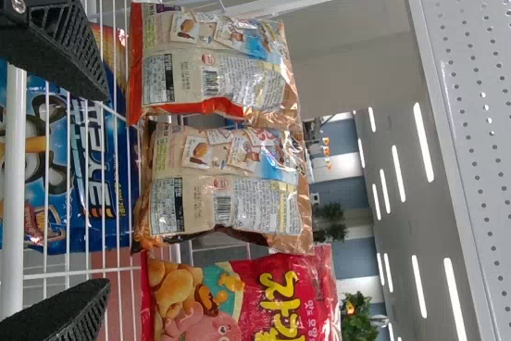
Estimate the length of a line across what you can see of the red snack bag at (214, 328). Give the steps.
True size ≈ 20.9 cm
Endpoints: (143, 328), (339, 328)
Size in the image = 339 - 143 = 196 px
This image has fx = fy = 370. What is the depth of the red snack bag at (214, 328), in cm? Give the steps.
Distance = focal length · true size / size in the image = 370 · 20.9 / 196 = 39.5 cm
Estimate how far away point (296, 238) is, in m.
0.406
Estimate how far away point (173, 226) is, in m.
0.369
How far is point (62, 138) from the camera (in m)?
0.404
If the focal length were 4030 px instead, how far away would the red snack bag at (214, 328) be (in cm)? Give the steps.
Distance = focal length · true size / size in the image = 4030 · 20.9 / 196 = 429.7 cm
